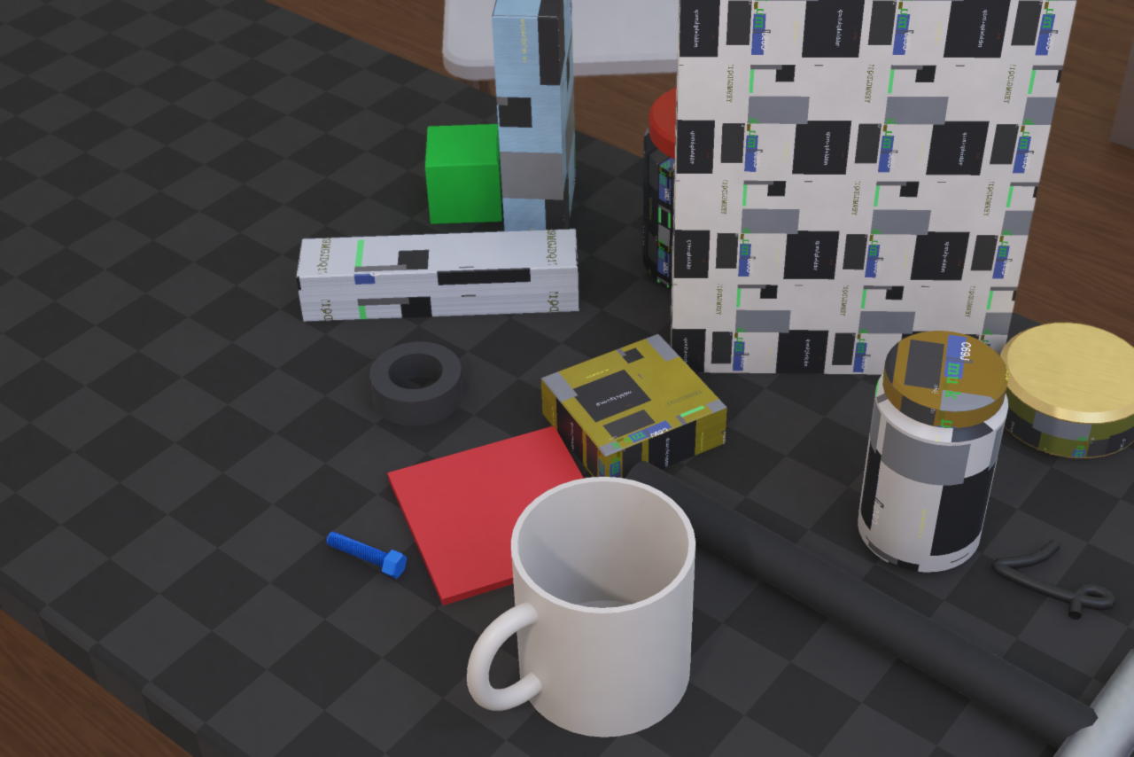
### Please tell me whether the box at (438, 275) or the jar at (932, 450) is farther from the camera.
The box.

### Find the distance between the tile at (477, 507) and the camera. Roughly is fine.
About 0.88 m.

### I need to know: is the mug at (593, 646) nearer the camera than the surface at (516, 410) is? Return a boolean.
True

### Give the 3D distance separating the tile at (477, 507) and the mug at (593, 646). Roughly is fine.
About 0.17 m.

### Estimate how far the surface at (516, 410) lies from the jar at (932, 450) in the physical scene. Roughly is fine.
About 0.26 m.

### What depth does the camera see the surface at (572, 106) at? Roughly is fine.
About 1.07 m.

### closest to cam between the surface at (980, 213) and the surface at (1058, 310)?
The surface at (980, 213).

### Depth reading at the surface at (501, 353)? Roughly is fine.
About 0.98 m.

